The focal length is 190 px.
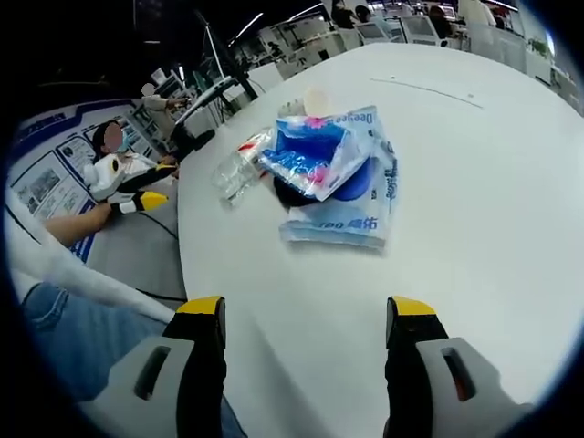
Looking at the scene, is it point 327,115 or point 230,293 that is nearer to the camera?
point 230,293

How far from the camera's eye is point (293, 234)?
0.19 m

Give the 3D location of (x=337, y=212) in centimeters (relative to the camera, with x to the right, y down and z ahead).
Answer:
(3.7, -0.2, 19.7)

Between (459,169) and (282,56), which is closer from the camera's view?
(459,169)

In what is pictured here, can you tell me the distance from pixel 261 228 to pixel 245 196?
80mm

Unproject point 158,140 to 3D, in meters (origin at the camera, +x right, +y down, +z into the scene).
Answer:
(-3.258, -1.686, 3.262)

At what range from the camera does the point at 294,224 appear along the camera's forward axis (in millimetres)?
195

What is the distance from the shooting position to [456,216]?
141 millimetres

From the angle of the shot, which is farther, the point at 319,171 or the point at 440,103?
the point at 440,103

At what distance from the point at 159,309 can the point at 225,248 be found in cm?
12.6

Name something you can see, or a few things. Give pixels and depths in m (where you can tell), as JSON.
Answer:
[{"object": "table", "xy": [474, 182]}, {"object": "packets", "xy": [333, 164], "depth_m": 0.167}]

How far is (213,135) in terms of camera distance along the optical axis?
616mm

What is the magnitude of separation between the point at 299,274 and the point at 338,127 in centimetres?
14.8

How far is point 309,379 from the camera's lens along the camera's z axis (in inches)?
4.64

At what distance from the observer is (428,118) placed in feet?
0.74

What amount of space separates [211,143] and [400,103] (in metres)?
0.57

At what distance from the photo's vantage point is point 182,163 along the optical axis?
2.039 feet

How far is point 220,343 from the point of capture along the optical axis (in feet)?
0.23
